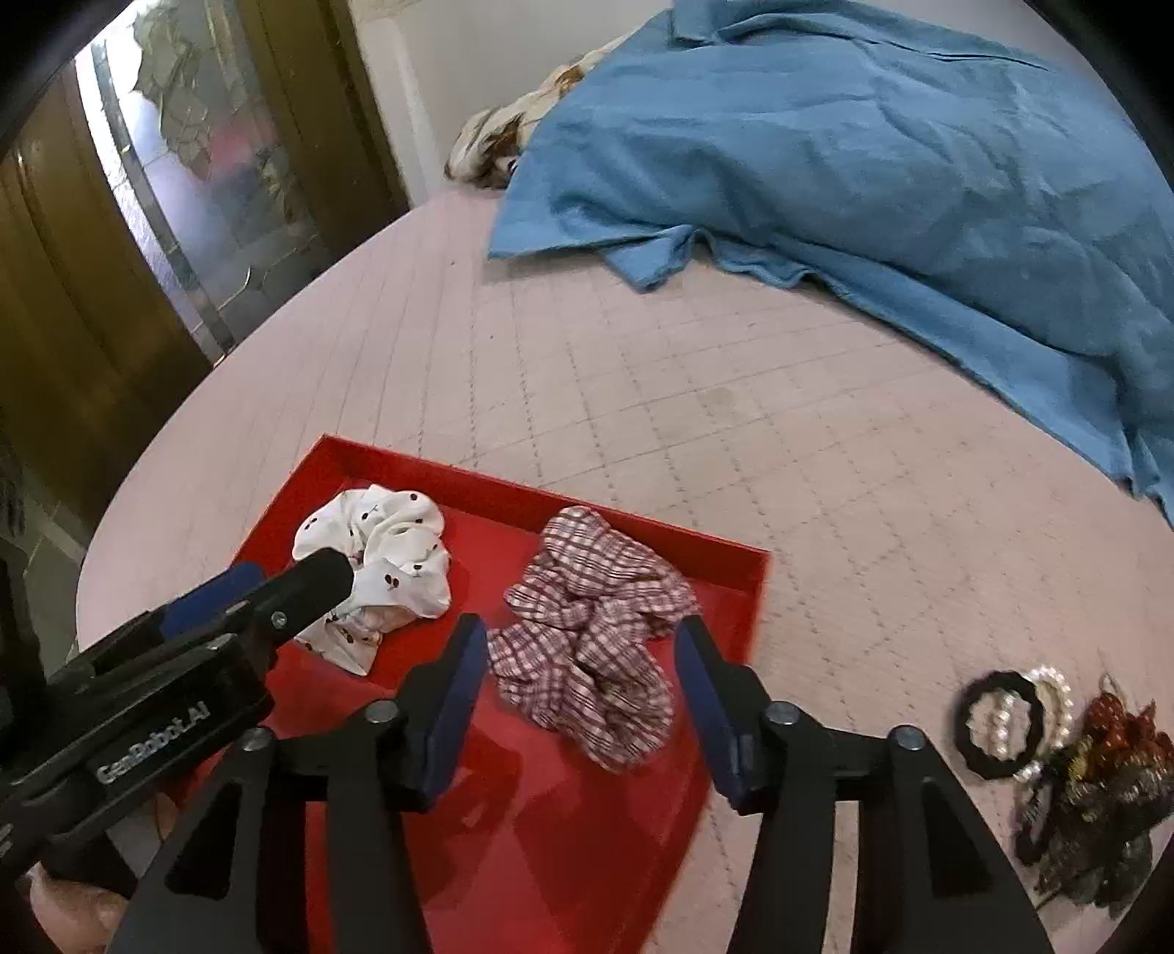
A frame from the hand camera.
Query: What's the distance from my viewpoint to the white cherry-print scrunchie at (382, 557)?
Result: Roughly 17.0 cm.
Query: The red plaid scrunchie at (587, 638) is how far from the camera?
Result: The camera is 14.5 cm from the red plaid scrunchie at (587, 638).
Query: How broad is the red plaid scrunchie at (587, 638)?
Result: It's about 6.5 cm across.
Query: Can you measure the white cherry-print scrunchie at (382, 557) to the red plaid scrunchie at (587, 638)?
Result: 9.0 cm
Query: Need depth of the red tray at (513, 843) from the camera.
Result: 13.4 cm, roughly.
